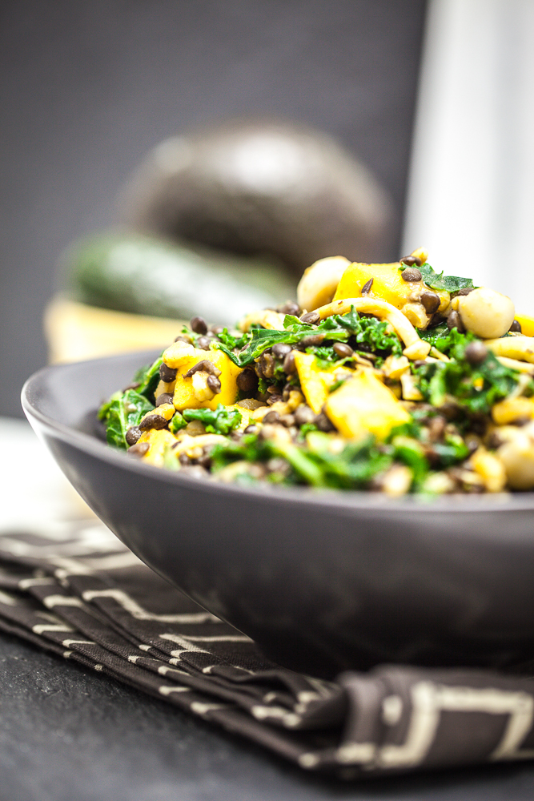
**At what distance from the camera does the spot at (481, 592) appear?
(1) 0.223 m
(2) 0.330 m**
1

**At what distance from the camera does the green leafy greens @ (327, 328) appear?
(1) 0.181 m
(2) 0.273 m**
2

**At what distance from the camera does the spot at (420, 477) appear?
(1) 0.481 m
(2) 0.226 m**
2

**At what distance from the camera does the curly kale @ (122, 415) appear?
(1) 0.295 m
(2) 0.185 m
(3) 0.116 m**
1

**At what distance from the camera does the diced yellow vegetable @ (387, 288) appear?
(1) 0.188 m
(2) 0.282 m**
2

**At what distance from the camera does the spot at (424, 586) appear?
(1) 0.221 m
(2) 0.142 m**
1

